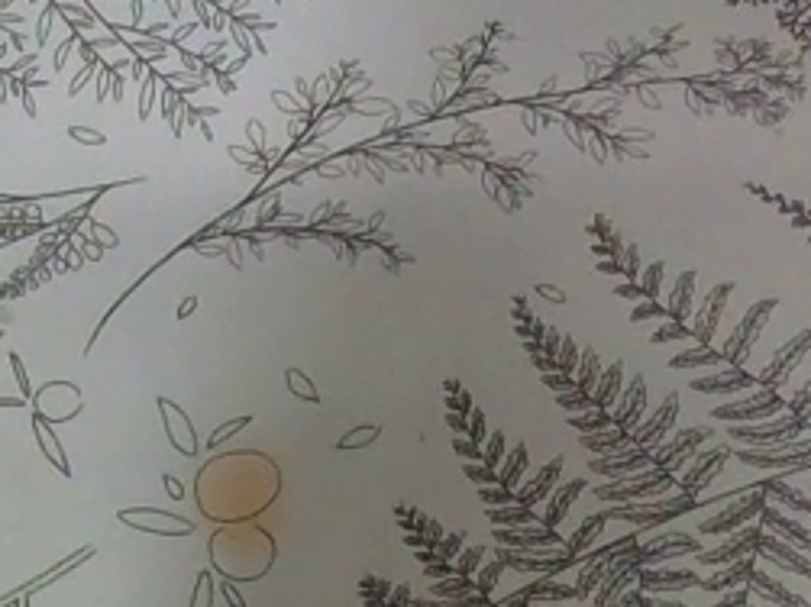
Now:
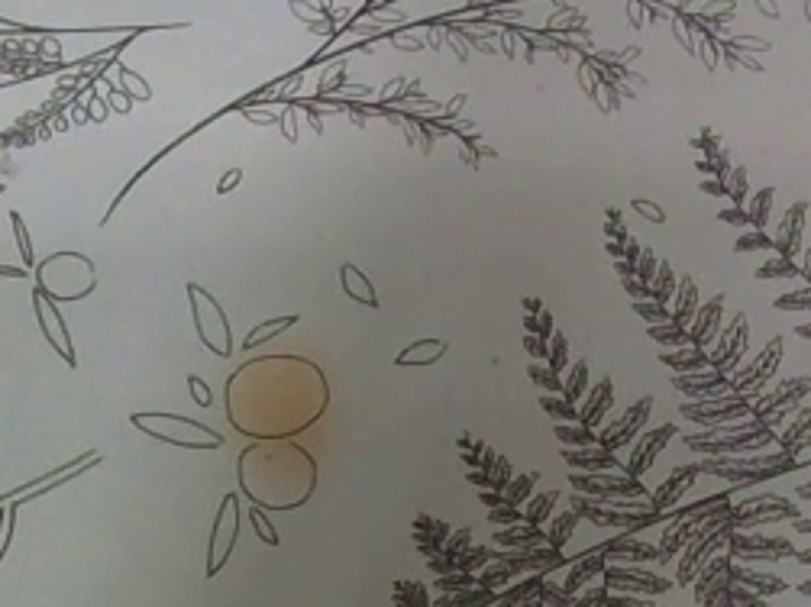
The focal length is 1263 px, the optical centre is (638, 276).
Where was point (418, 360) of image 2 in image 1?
[356, 443]
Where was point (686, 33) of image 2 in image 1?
[577, 133]
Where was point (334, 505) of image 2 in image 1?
[291, 573]
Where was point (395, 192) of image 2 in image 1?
[328, 301]
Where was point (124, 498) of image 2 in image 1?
[116, 582]
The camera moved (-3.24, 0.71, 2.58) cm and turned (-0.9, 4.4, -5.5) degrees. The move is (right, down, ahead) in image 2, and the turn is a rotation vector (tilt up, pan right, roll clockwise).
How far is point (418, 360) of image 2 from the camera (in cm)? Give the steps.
In image 1: (356, 443)
Lens distortion: small
With the camera's turn undone = (356, 443) rotated by (0.9, -4.4, 5.5) degrees = (239, 393)
Disparity in x = 239 - 418 = -179 px
Pixels from centre = 239 - 638 = -399 px
Depth = (focal length × move right - pixels from centre × move ahead) / disparity = (1263 × (-3.24) - (-399) × 2.58) / (-179) = (-4092.12 - (-1029.42)) / (-179) = -3062.7 / (-179) = 17.1 cm
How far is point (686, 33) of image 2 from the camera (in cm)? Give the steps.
In image 1: (577, 133)
Lens distortion: small
With the camera's turn undone = (577, 133) rotated by (0.9, -4.4, 5.5) degrees = (494, 102)
Disparity in x = 494 - 686 = -192 px
Pixels from centre = 494 - 638 = -144 px
Depth = (focal length × move right - pixels from centre × move ahead) / disparity = (1263 × (-3.24) - (-144) × 2.58) / (-192) = (-4092.12 - (-371.52)) / (-192) = -3720.6 / (-192) = 19.4 cm
